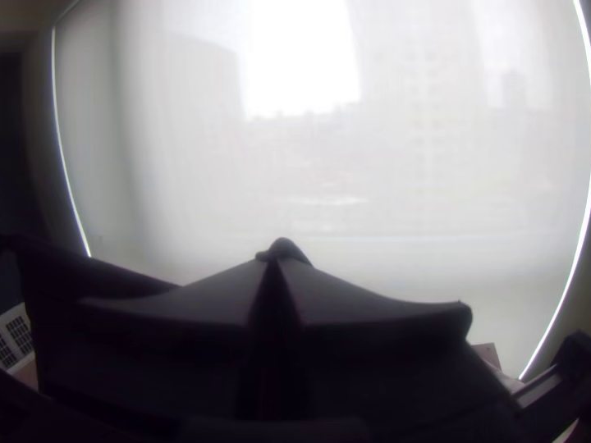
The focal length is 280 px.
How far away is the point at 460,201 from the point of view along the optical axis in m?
0.578

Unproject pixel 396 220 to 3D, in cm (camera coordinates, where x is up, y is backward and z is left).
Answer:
(-0.1, -64.1, -24.0)

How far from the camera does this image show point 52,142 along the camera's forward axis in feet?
2.954

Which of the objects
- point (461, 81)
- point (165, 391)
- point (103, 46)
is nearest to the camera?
point (165, 391)

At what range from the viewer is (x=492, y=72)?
444mm

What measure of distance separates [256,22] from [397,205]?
0.552 meters

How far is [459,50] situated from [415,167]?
292mm

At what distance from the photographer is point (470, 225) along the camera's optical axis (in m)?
0.587

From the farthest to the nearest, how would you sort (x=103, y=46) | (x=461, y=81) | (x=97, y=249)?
(x=97, y=249) > (x=103, y=46) > (x=461, y=81)

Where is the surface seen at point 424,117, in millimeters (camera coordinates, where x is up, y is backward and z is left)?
(217, -540, -287)

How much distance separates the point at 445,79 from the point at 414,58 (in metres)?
0.081

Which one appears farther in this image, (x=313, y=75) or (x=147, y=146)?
(x=147, y=146)

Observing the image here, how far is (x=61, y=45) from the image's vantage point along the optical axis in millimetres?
705

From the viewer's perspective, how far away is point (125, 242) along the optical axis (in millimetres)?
917

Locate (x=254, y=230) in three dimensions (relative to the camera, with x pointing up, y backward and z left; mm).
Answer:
(-24, -753, 111)

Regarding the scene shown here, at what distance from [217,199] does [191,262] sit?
250mm

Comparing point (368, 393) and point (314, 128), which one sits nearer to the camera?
point (368, 393)

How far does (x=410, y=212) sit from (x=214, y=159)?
1.672 ft

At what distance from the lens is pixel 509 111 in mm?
462

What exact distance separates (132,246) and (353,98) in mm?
884

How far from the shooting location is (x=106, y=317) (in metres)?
0.036

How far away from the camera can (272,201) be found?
70.9cm

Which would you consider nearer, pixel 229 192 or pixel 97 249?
pixel 229 192
